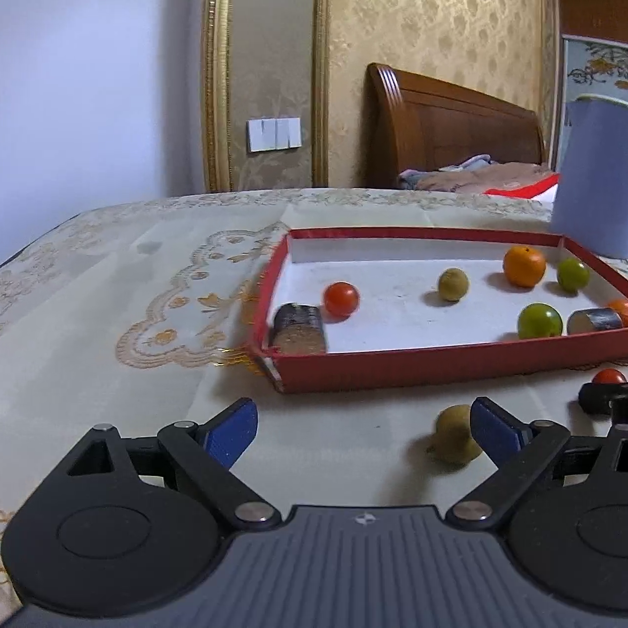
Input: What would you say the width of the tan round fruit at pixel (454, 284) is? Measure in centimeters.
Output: I'd say 2.6 cm.
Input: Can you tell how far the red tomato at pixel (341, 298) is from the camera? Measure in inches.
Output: I'd say 10.6 in.
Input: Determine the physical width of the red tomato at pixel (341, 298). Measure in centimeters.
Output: My estimate is 2.6 cm.
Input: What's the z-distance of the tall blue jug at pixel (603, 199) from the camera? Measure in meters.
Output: 0.424 m, roughly.
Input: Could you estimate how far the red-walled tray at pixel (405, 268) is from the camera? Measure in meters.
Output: Maybe 0.356 m.
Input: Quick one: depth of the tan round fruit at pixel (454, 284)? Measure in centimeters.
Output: Roughly 29.5 cm from the viewpoint.
